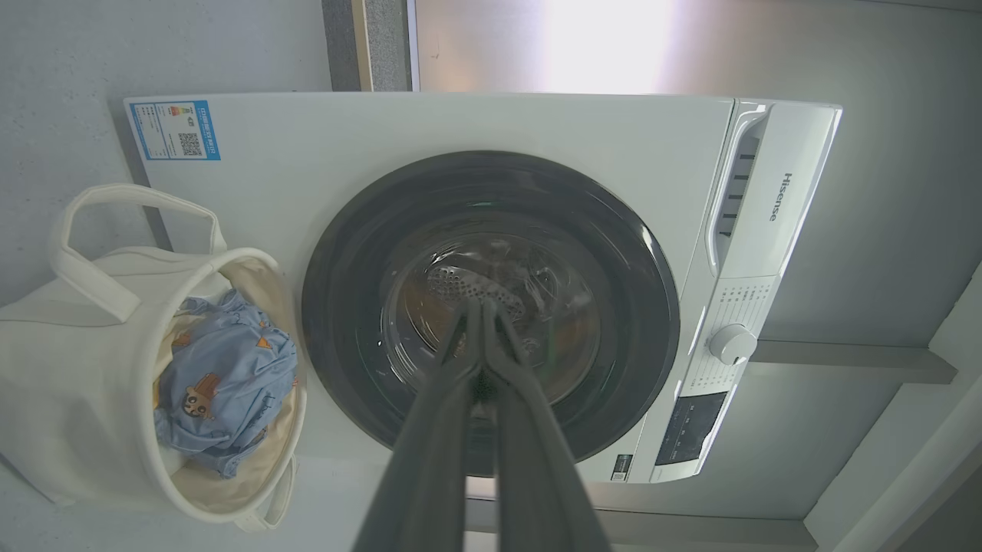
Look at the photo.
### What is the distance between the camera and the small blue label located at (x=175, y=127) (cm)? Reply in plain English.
From the viewpoint of this photo, the small blue label located at (x=175, y=127) is 41.0 cm away.

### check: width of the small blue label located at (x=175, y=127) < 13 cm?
yes

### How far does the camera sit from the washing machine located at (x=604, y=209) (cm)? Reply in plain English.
From the viewpoint of this photo, the washing machine located at (x=604, y=209) is 38.1 cm away.

